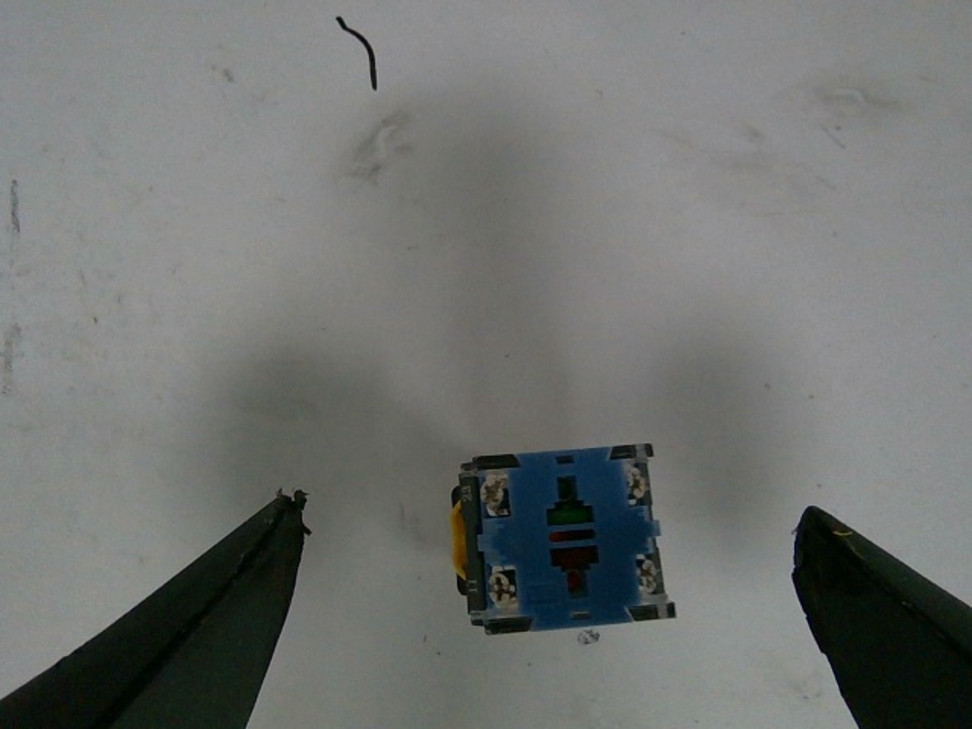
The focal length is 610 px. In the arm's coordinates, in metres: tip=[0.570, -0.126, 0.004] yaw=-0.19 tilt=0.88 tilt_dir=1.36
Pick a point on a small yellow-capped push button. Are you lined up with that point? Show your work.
Small yellow-capped push button: pixel (562, 558)
Where the gripper would land if lowered straight down: (539, 500)
Error right in the image: about 0.004 m
Error up in the image: about -0.009 m
Image right, in the arm's axes = (cos(yaw), sin(yaw)) = (cos(-0.19), sin(-0.19)) = (0.982, -0.189)
Image up, in the arm's axes = (-sin(yaw), cos(yaw)) = (0.189, 0.982)
Move = error right * image right + error up * image up = 0.004 * (0.982, -0.189) + (-0.009) * (0.189, 0.982) = (0.002, -0.010) m
Goal = tip + move = (0.570, -0.126) + (0.002, -0.010) = (0.572, -0.136) m
Distance to move = sqrt(0.002^2 + (-0.010)^2) = 0.010 m
Lined up (within 0.02 m)? 0.010 < 0.02, so yes
